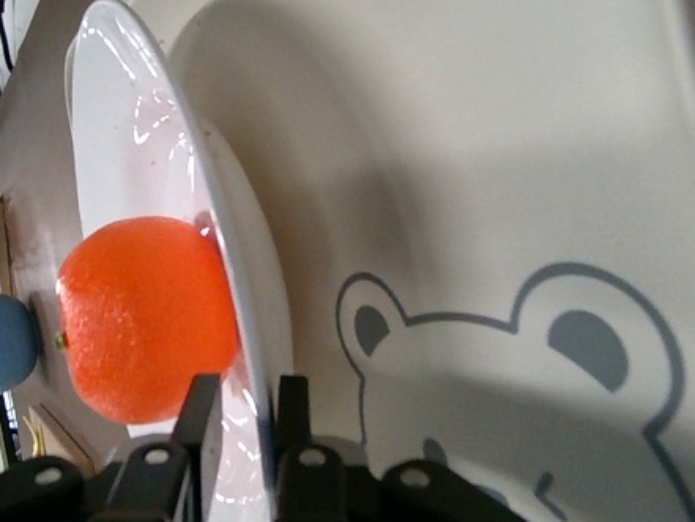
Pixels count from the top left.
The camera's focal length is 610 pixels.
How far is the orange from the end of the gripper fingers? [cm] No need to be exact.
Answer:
about 5 cm
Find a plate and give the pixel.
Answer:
(x=123, y=126)
